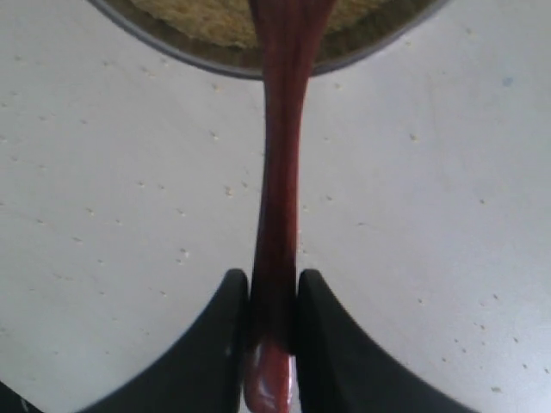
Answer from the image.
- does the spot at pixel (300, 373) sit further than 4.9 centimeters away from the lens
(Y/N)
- Y
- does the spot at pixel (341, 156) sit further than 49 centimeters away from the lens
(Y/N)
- N
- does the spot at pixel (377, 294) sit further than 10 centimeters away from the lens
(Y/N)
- Y
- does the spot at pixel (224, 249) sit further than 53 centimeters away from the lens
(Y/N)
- N
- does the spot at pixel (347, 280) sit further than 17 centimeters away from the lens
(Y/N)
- Y
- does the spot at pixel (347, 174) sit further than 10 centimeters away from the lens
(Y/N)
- Y
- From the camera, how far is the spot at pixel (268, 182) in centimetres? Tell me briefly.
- That's 10.4 centimeters.
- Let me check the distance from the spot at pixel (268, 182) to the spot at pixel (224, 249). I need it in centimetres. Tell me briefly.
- approx 13.2 centimeters
